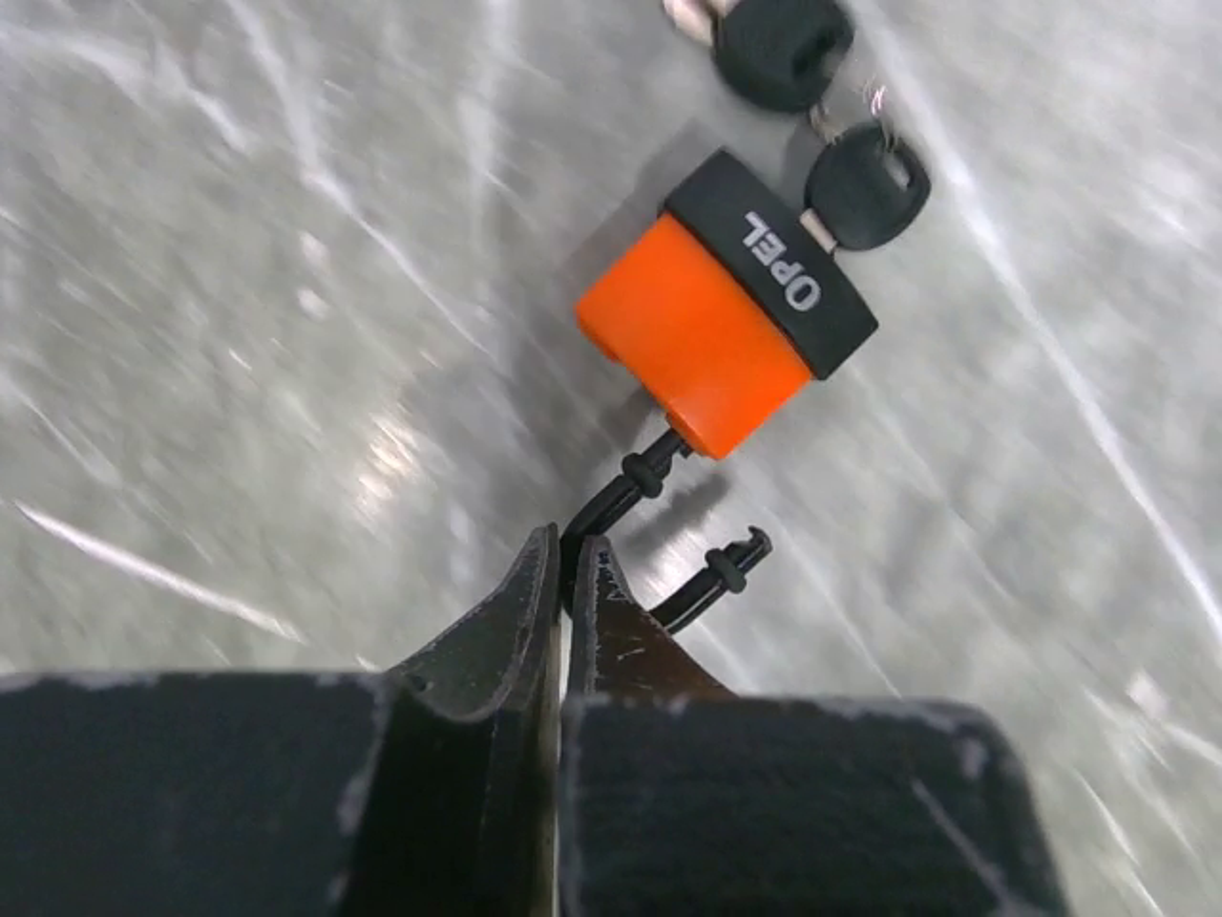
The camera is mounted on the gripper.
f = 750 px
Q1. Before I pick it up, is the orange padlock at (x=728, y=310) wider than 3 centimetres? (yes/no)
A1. Yes

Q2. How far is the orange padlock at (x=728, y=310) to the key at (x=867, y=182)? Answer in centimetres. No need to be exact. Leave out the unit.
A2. 4

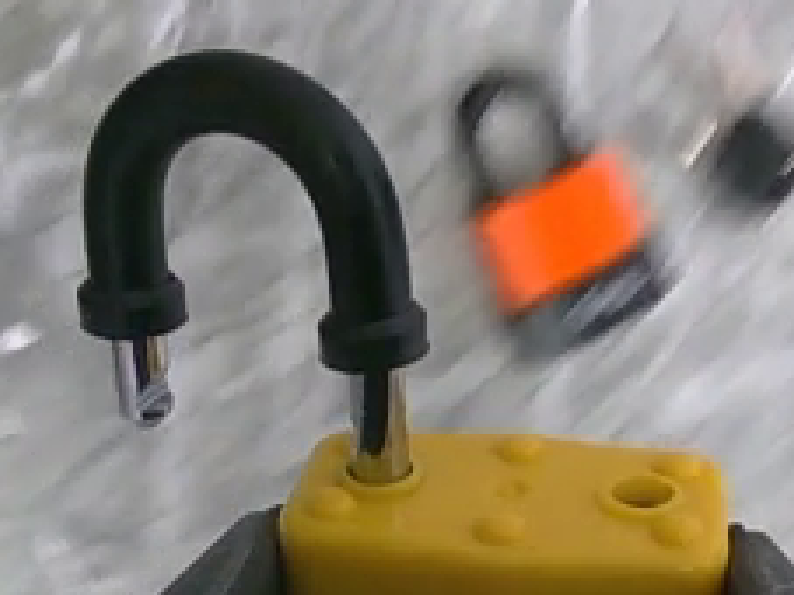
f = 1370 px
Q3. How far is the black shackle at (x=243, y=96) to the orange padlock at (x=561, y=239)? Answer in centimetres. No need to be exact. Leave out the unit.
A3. 23

